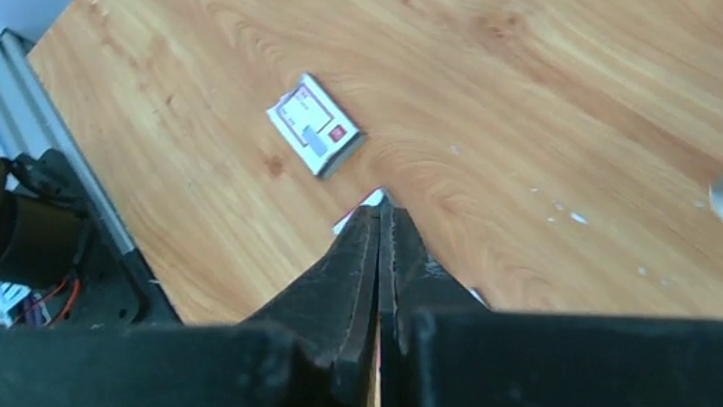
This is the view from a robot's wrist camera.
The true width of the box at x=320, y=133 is 4 cm.
